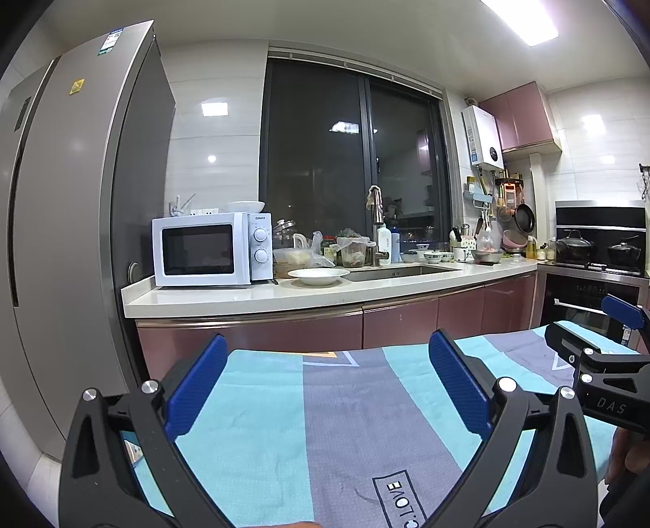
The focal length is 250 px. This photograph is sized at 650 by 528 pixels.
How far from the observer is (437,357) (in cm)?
9.8

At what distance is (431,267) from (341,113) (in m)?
1.123

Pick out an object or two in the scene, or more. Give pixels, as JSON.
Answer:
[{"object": "tall fridge", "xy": [73, 203]}]

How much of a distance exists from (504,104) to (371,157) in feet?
4.841

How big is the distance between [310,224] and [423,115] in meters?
1.363

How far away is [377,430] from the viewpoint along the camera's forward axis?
272 millimetres

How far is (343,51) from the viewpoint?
129.1 cm

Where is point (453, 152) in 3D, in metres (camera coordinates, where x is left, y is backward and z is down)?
(-1.006, -1.675, -0.875)

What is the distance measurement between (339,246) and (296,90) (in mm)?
1045

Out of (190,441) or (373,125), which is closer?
(190,441)

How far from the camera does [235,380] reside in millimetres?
392

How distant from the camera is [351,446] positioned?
0.244m

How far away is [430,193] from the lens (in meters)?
1.771

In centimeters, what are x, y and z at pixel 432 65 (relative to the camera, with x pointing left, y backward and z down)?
(-81.3, -134.2, -151.3)

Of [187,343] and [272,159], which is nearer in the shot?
[187,343]

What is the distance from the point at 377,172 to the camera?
155.0cm

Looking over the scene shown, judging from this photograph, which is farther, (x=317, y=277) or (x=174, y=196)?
(x=174, y=196)

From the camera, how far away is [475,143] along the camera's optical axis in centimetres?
159.1
